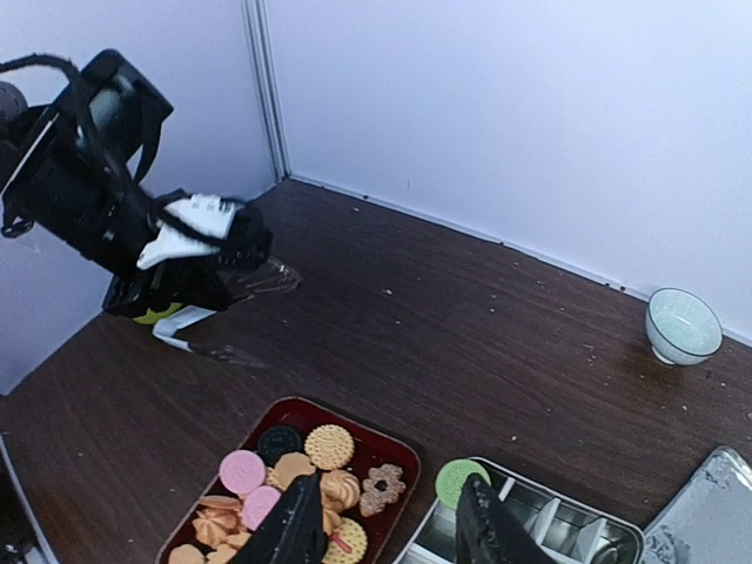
(1) How far forward of the tool tip is the red tray at pixel <377, 449>, along the tool axis? Answer in a sentence.
Solution: Moving straight along its axis, the tool tip reaches the level of the red tray at pixel <377, 449> after 20 centimetres.
(2) tool tip to the tan cookie at pixel <330, 445>, distance please
Answer in a sentence.
Solution: From the end effector fingertips to the tan cookie at pixel <330, 445> it is 29 centimetres.
